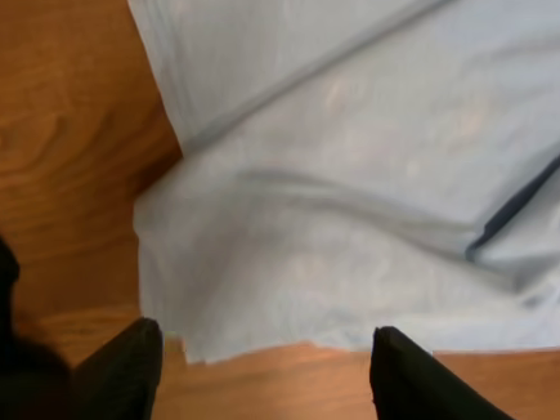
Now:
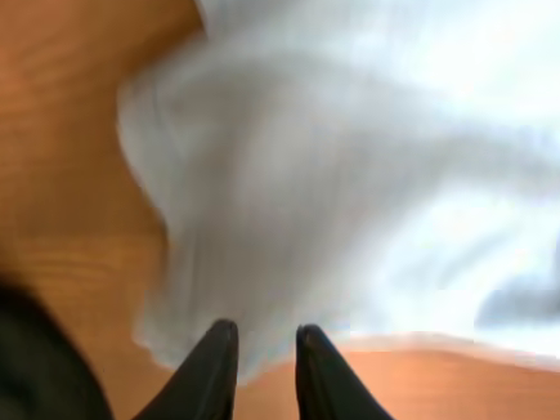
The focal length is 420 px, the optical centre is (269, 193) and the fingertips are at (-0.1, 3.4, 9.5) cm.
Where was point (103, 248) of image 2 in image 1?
[111, 308]
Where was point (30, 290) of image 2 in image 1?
[53, 347]
